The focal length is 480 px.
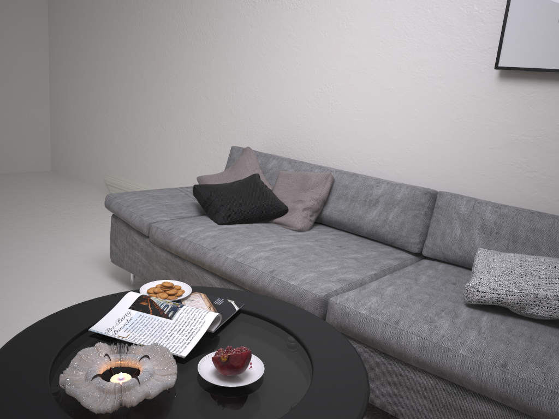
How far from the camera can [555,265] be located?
5.77 ft

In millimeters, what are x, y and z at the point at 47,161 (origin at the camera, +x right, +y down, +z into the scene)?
(-2883, -560, 5540)

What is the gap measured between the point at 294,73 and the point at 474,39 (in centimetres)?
118

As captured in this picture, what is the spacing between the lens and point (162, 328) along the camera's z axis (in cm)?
135

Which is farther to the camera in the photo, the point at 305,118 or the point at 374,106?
the point at 305,118

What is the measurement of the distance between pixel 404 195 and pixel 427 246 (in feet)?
0.90

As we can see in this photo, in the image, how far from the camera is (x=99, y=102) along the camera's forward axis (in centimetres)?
476

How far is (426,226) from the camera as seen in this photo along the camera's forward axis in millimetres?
2370

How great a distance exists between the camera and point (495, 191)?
2.46 m

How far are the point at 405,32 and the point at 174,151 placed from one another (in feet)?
7.29

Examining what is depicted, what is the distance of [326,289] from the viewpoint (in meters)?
1.84

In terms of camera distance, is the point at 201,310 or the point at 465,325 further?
the point at 465,325

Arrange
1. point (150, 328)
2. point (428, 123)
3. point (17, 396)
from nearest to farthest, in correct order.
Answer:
point (17, 396)
point (150, 328)
point (428, 123)

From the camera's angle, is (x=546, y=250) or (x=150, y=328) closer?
(x=150, y=328)

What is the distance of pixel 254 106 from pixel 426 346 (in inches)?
93.1

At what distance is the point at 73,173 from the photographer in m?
5.26

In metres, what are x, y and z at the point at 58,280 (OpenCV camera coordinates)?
(-1.35, 0.39, 2.71)

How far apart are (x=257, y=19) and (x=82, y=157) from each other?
278cm

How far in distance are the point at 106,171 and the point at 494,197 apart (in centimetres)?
376

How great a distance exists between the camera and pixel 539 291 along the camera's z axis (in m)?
1.64

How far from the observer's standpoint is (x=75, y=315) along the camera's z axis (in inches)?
55.6

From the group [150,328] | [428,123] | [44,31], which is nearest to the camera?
[150,328]

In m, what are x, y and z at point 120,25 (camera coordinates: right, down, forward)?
(-1.62, -1.67, 4.38)
